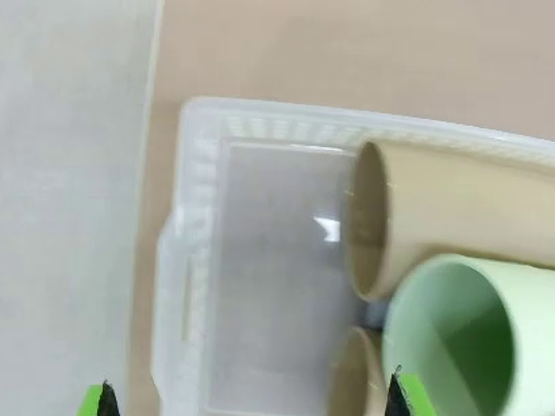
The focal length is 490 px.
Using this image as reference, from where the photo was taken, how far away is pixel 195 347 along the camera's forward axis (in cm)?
30.8

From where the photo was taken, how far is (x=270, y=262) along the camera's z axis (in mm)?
306

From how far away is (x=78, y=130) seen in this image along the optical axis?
2.783 ft

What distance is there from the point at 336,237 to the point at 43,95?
0.759 meters

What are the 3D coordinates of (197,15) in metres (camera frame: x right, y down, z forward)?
(-0.049, -0.125, 0.298)

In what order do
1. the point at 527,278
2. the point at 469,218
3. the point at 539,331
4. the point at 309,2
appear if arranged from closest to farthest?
the point at 539,331, the point at 527,278, the point at 469,218, the point at 309,2

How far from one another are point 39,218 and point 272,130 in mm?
729

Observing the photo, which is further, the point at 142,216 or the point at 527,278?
the point at 142,216

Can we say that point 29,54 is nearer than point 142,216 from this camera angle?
No

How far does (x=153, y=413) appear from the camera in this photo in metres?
0.311

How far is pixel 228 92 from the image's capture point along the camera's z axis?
0.300 metres

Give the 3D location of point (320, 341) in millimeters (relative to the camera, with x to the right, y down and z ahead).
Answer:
(29, 86, 310)

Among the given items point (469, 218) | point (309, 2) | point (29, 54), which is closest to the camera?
point (469, 218)

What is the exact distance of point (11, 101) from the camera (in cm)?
84.6

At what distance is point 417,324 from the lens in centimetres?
23.7

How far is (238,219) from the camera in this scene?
305 mm

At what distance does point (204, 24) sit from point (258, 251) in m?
0.149

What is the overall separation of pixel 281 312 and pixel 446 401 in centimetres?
12.0

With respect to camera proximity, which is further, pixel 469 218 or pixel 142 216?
pixel 142 216

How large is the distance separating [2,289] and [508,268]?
936 mm

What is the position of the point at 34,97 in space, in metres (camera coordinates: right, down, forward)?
(-0.459, -0.221, 0.846)

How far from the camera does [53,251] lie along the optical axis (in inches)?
33.84

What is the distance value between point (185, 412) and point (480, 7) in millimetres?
340
